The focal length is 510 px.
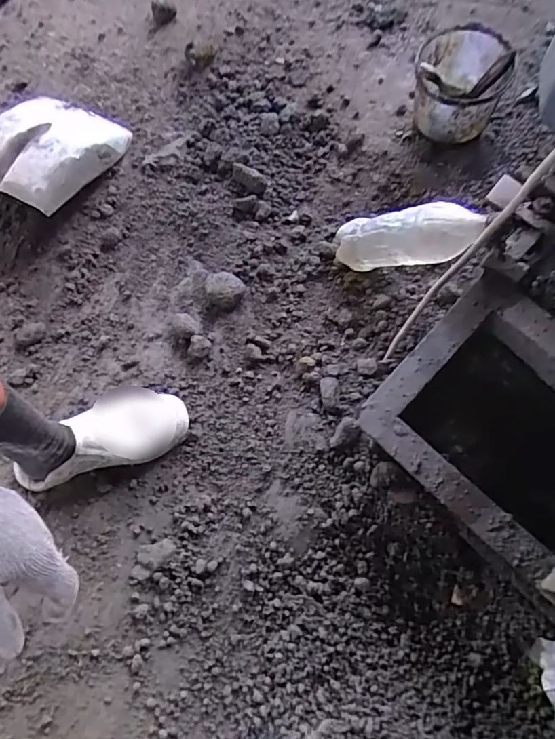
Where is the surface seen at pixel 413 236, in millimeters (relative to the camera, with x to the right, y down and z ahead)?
(191, -187, 717)

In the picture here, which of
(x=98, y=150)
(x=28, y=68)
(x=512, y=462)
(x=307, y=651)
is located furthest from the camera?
(x=28, y=68)

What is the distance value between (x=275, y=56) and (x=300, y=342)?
64.8cm

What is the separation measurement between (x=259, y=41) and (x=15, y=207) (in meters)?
0.581

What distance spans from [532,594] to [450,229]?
1.589 feet

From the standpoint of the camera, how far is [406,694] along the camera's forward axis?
0.644 metres

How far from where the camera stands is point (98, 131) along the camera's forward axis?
0.959 m

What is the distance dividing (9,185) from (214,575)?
0.699m

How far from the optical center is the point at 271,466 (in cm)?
72.6

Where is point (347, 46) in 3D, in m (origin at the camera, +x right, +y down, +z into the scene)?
(0.137, -0.638, 1.008)

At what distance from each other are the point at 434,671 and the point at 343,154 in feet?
2.754

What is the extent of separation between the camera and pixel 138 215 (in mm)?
916

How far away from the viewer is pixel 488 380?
0.699 metres

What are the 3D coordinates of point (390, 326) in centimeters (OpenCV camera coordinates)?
(17.5, -6.7, 78.8)

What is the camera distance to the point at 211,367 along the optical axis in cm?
80.5

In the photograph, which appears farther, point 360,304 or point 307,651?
point 360,304

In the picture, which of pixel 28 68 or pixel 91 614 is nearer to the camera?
pixel 91 614

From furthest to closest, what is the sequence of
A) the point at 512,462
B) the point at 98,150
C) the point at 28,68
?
the point at 28,68 > the point at 98,150 > the point at 512,462

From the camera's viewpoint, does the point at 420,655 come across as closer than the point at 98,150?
Yes

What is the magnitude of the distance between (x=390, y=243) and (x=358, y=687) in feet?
1.964

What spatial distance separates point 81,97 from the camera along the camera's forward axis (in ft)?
3.321

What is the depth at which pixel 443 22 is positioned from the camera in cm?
92.9

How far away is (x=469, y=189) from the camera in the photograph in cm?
88.7
